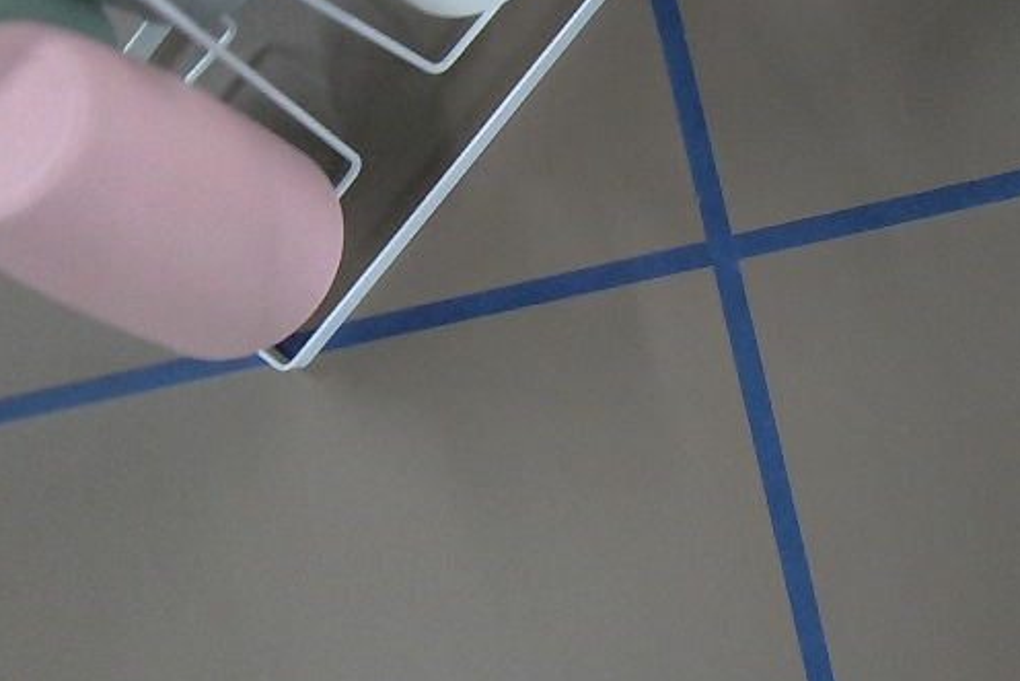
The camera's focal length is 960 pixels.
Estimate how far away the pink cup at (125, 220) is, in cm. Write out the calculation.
Physical size ≈ 6.7 cm
Edges: (84, 312), (186, 88)
Size in pixels = √((186 - 84)² + (312 - 88)²) = 246 px
Distance = focal length · physical size / size in pixels = 960 · 6.7 / 246 = 26.1 cm
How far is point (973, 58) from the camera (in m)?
0.36
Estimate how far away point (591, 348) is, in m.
0.36
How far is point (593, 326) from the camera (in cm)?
36.4
